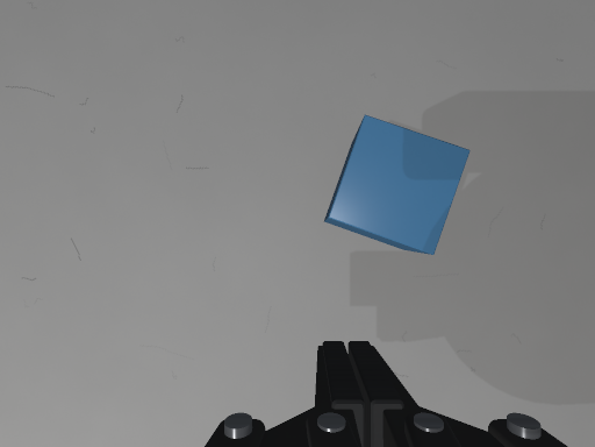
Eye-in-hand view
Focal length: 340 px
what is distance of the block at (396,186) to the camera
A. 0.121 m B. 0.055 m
A.
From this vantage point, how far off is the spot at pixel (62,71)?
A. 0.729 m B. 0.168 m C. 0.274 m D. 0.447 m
B.
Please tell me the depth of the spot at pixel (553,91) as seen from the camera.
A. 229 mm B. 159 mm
B.
